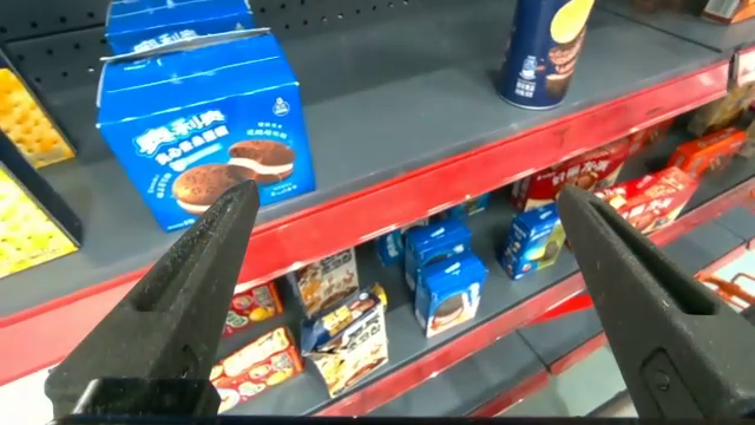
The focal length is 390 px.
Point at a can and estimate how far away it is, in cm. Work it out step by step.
Location: (546, 40)
Edges: (508, 41), (576, 58)
Apparent size = sqrt((576 - 508)^2 + (58 - 41)^2) = 70 px
Real size ≈ 5.9 cm
Distance from the camera = focal length * real size / apparent size = 390 * 5.9 / 70 = 32.9 cm
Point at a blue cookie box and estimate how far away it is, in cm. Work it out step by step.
Location: (437, 241)
Edges: (405, 264), (462, 223)
Apparent size = sqrt((462 - 405)^2 + (264 - 223)^2) = 70 px
Real size ≈ 11.9 cm
Distance from the camera = focal length * real size / apparent size = 390 * 11.9 / 70 = 66.3 cm
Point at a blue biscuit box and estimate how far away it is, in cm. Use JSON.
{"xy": [536, 237], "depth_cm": 64.3}
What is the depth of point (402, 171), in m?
0.30
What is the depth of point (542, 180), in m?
0.77
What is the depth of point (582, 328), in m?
1.04
